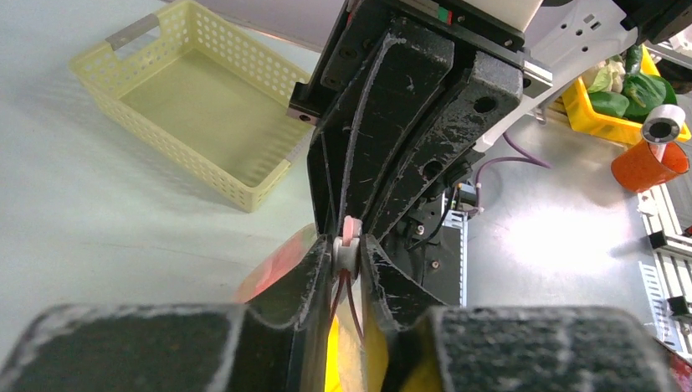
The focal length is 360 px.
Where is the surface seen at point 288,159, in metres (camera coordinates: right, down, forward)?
(-0.072, -0.046, 0.455)

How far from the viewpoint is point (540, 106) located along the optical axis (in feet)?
2.502

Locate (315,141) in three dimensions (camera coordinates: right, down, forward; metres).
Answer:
(-0.015, -0.027, 0.179)

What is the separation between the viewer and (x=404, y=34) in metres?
0.105

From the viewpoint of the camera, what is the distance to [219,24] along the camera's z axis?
54.9 centimetres

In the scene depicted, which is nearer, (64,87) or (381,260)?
(381,260)

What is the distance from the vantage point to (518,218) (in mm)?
605

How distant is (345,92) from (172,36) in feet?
1.751

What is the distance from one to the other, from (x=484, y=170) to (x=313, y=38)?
43.5 centimetres

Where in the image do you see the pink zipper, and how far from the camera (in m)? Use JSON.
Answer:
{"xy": [351, 229], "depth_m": 0.146}

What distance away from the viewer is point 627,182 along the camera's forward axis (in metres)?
0.693

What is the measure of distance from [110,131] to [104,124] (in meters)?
0.016

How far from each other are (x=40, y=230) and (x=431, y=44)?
0.506m

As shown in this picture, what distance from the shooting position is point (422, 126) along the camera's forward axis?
0.129 meters

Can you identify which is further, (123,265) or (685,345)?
(685,345)

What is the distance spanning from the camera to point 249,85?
0.598m

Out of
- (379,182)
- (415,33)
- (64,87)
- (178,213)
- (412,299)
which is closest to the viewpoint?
(412,299)

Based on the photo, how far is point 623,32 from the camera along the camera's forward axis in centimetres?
34.6
